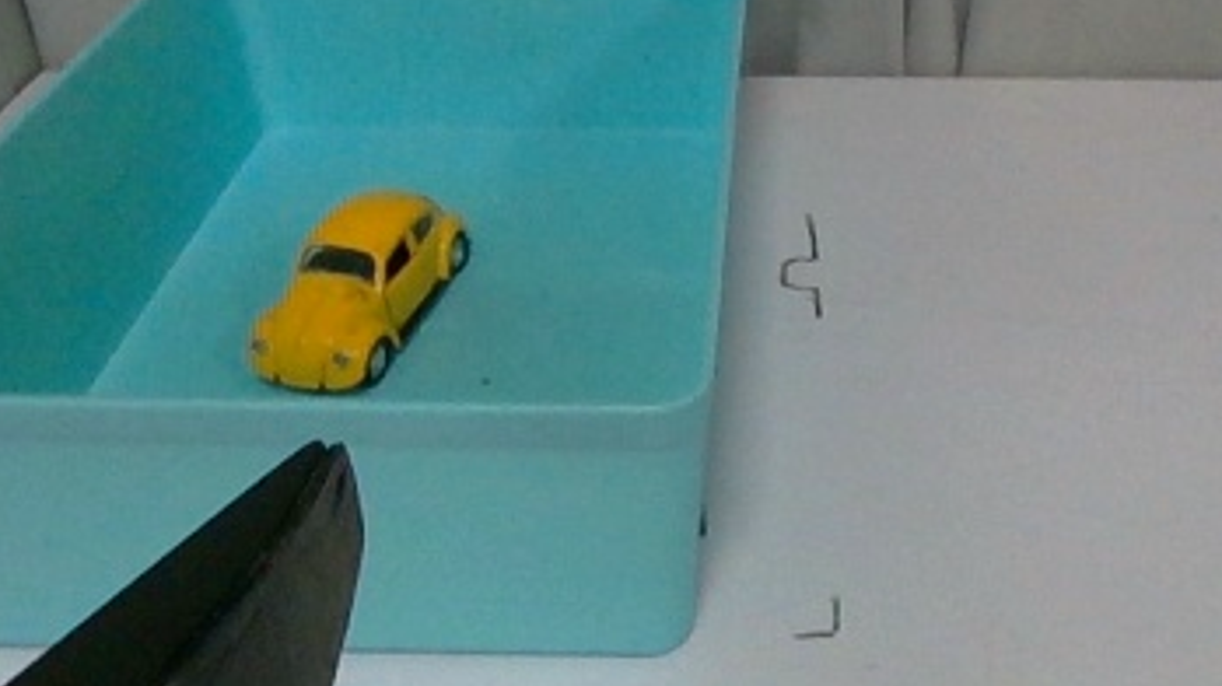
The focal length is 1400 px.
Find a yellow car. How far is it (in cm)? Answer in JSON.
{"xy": [362, 292], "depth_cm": 47.0}
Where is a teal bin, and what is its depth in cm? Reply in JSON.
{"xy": [516, 533], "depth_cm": 35.8}
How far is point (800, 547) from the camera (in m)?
0.434
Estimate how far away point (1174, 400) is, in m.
0.499
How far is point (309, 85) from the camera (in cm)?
62.2
